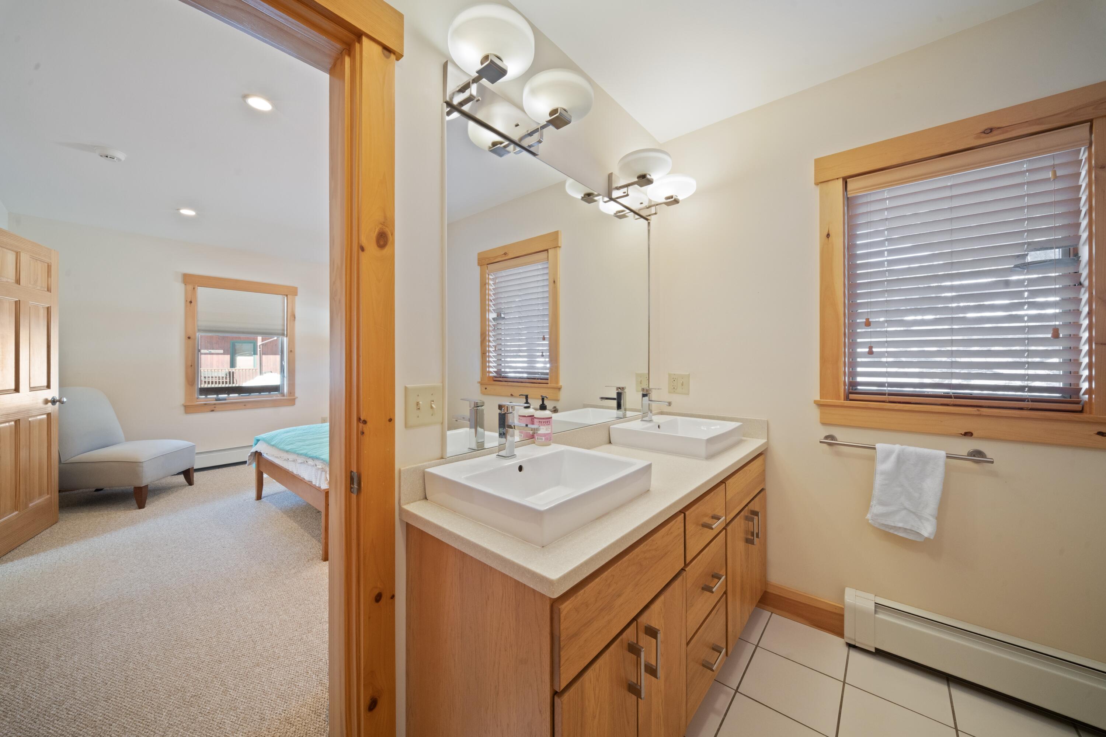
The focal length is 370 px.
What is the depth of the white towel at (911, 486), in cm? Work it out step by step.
Endpoints: (913, 446), (902, 536)
Real size ≈ 36.4 cm
Size in the image = sqrt((913 - 902)^2 + (536 - 446)^2) = 91 px
Distance from the camera = focal length * real size / size in the image = 370 * 36.4 / 91 = 148.0 cm
